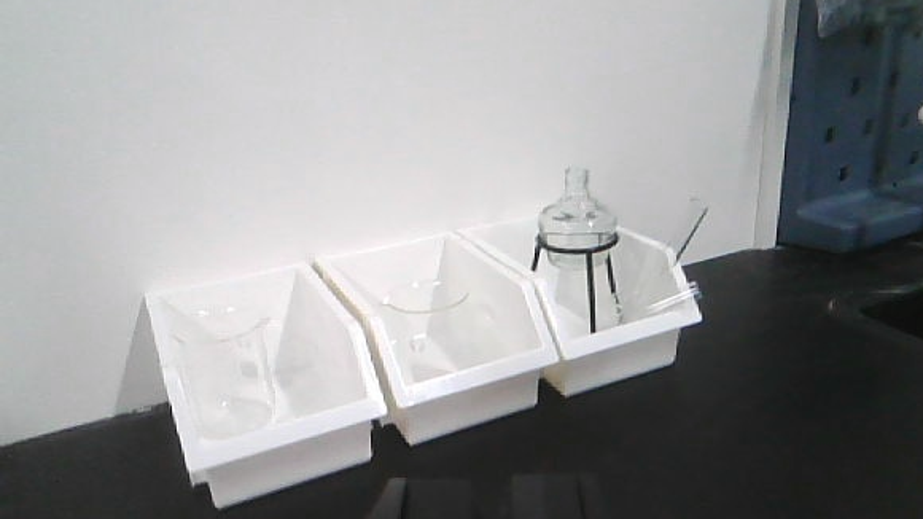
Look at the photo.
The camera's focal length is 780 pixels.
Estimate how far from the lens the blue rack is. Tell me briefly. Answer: I'd say 1087 mm.
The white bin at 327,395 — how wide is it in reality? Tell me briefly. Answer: Probably around 149 mm.
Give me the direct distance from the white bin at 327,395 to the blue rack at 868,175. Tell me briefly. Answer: Just about 817 mm.
